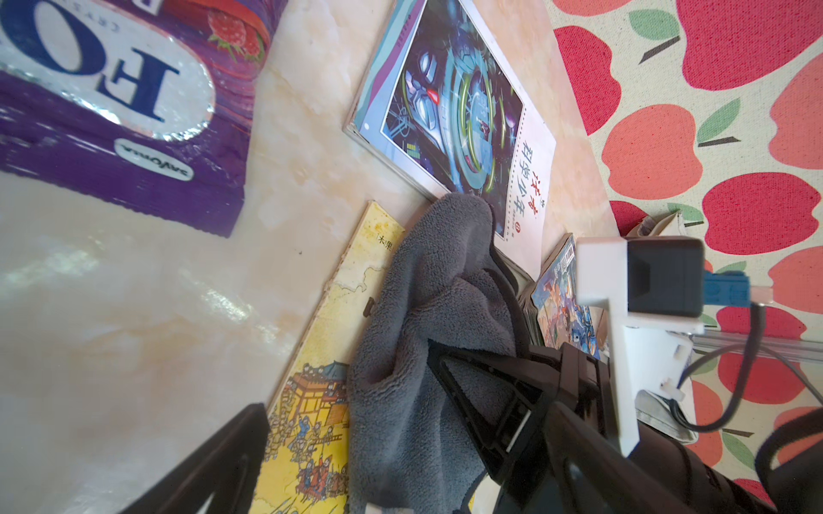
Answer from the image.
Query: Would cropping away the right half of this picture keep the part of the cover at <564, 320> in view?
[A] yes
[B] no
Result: B
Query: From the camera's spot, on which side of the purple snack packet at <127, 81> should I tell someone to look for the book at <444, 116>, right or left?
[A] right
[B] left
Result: A
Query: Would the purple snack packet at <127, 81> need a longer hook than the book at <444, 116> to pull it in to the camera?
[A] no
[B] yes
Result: A
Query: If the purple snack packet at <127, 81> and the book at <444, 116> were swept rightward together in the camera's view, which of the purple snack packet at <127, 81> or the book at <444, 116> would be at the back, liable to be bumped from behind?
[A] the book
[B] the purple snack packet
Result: B
